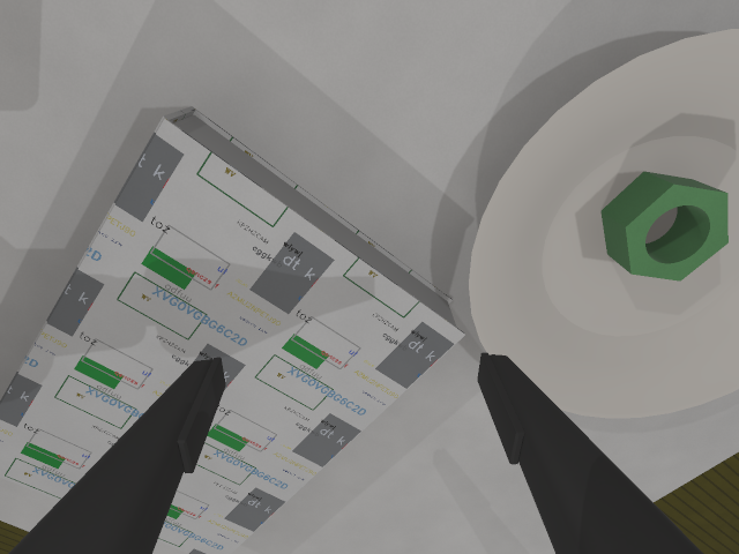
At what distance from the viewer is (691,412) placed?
255mm

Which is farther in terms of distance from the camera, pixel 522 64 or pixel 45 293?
pixel 45 293

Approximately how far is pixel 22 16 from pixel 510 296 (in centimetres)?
21.8

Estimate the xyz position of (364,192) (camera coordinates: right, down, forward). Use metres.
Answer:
(-0.002, -0.037, 0.192)

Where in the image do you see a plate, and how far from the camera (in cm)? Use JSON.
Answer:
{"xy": [567, 268], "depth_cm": 20.7}

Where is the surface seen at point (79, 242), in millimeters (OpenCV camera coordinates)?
(-130, -15, 200)

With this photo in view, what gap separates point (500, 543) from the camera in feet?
1.01

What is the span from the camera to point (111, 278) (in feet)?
0.57

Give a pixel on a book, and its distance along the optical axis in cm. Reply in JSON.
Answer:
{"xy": [237, 302], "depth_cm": 18.1}

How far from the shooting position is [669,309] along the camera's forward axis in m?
0.22

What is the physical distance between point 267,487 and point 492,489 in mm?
142

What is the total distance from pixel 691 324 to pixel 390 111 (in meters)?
0.18

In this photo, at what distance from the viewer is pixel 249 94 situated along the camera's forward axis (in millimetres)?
174

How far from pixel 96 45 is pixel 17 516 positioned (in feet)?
0.96

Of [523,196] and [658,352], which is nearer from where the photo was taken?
[523,196]

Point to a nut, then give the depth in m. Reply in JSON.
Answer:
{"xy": [684, 236], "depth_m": 0.190}

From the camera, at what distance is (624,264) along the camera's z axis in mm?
189

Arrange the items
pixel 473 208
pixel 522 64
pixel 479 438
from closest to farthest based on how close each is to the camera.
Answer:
pixel 522 64 → pixel 473 208 → pixel 479 438

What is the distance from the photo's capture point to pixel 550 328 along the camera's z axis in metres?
0.22

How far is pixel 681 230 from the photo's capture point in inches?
7.57
